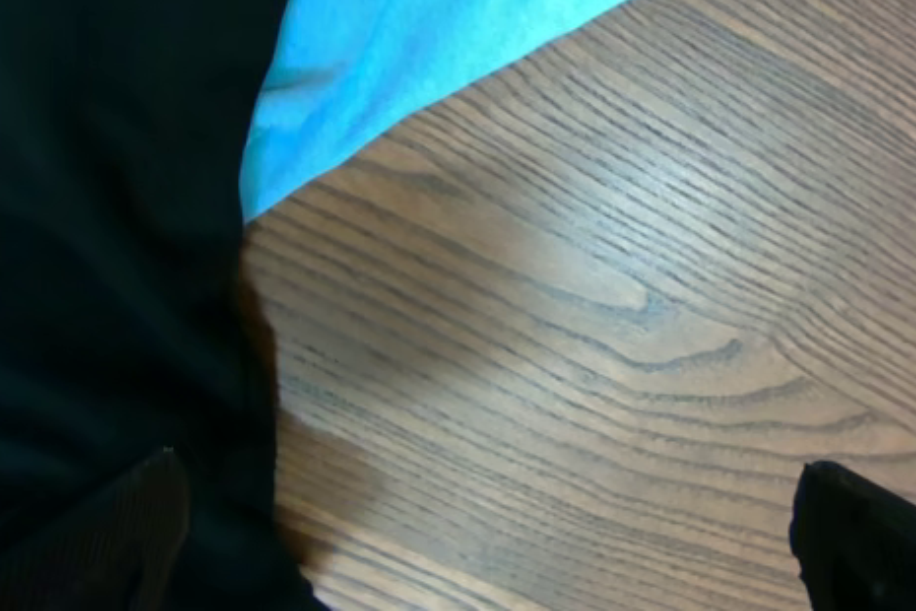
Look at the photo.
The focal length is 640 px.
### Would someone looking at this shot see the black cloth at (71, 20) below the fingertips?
no

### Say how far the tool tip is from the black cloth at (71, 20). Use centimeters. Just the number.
17.5

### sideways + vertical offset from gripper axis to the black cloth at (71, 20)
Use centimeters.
11.7 left, 5.4 up

